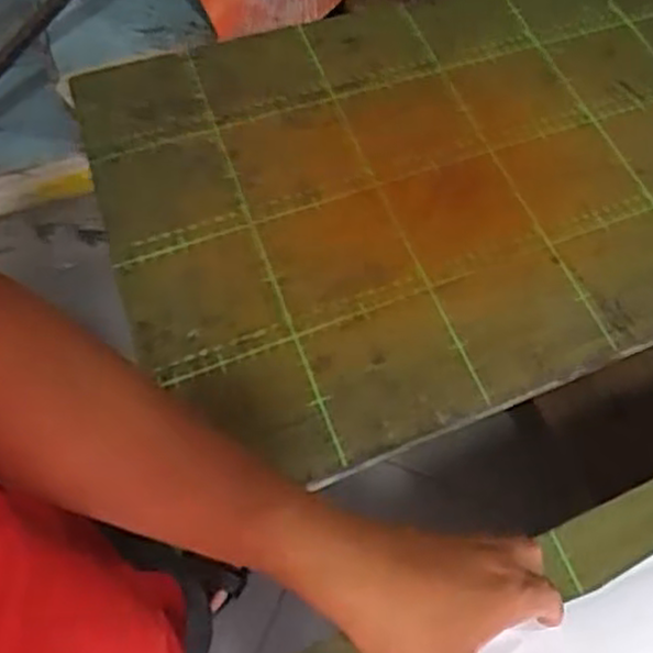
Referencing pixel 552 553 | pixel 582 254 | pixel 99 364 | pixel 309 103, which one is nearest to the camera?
pixel 99 364

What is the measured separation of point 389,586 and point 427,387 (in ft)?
0.570

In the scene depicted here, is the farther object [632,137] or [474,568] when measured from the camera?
[632,137]

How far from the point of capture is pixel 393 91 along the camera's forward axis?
26.34 inches

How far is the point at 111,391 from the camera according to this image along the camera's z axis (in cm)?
38.2

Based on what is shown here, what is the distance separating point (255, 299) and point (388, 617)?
0.256 metres

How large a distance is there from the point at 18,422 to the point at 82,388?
2.8cm

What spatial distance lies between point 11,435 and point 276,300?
229 mm

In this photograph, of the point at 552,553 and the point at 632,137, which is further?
the point at 632,137

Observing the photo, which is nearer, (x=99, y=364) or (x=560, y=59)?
(x=99, y=364)

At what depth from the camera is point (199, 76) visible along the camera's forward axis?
69.0 cm

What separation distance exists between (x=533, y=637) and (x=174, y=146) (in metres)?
0.437

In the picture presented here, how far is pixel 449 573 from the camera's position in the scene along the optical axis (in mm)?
396

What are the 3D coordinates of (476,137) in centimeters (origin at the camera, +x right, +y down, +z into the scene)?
(12.4, -15.7, 62.9)

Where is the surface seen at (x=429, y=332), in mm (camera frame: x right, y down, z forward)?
(74, 2, 553)

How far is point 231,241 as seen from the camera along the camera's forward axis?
601 millimetres

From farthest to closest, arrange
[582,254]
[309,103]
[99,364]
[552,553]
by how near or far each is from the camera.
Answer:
[309,103] > [582,254] > [552,553] > [99,364]

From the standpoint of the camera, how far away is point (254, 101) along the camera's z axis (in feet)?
2.173

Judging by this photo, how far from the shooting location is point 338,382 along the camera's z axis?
0.542 meters

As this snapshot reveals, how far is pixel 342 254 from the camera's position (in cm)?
59.0

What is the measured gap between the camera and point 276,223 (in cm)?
60.7

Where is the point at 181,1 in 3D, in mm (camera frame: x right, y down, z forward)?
(-282, -644, 1540)

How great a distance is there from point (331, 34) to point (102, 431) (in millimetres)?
444
